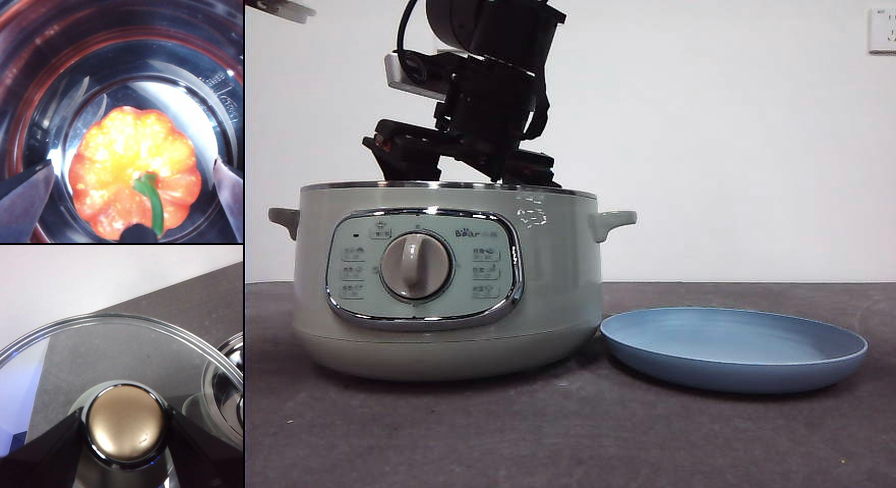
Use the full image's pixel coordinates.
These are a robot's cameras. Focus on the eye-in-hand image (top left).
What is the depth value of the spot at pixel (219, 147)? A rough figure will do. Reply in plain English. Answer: Around 166 mm.
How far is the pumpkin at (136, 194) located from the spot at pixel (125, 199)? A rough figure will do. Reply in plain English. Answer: 6 mm
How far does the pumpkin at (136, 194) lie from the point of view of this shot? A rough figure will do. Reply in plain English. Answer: It's roughly 116 mm from the lens.
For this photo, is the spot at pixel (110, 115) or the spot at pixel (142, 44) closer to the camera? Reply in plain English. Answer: Pretty sure it's the spot at pixel (110, 115).
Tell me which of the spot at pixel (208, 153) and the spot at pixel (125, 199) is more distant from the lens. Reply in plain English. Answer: The spot at pixel (208, 153) is more distant.
